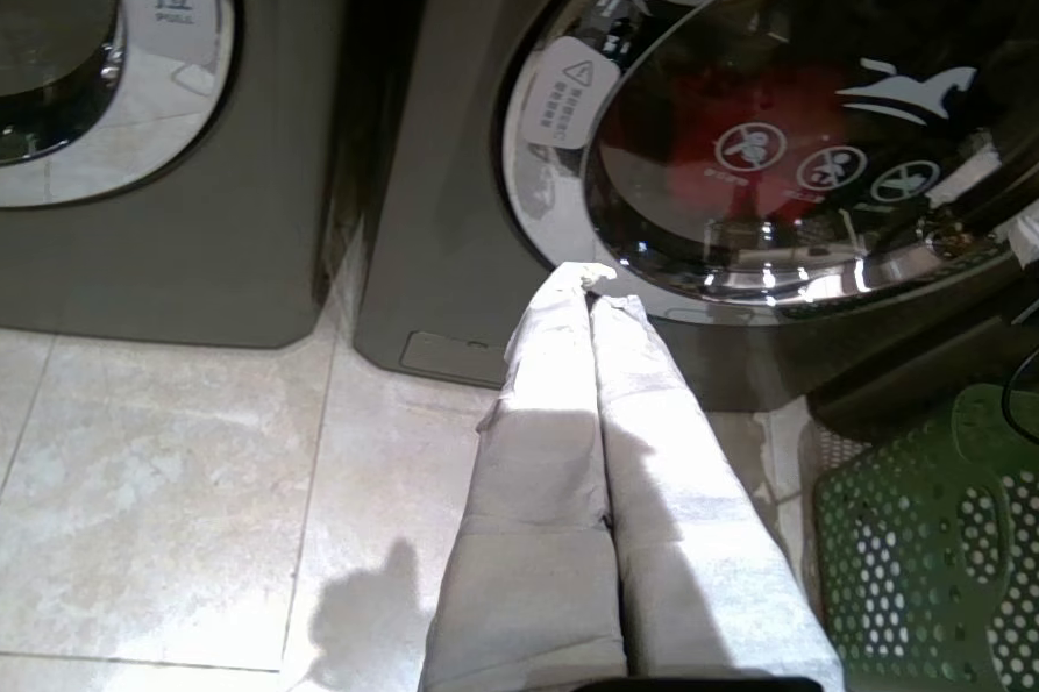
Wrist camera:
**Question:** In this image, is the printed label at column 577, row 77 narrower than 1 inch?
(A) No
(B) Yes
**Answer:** A

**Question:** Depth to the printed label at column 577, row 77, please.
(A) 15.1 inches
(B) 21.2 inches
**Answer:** B

